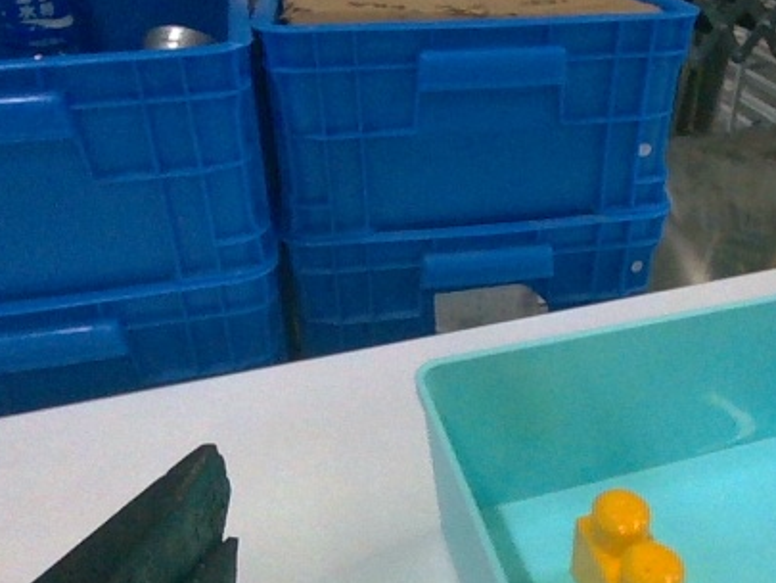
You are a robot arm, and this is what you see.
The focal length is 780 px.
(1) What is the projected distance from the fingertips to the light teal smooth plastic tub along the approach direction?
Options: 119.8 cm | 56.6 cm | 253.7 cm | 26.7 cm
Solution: 26.7 cm
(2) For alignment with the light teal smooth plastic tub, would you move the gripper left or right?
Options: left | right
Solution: right
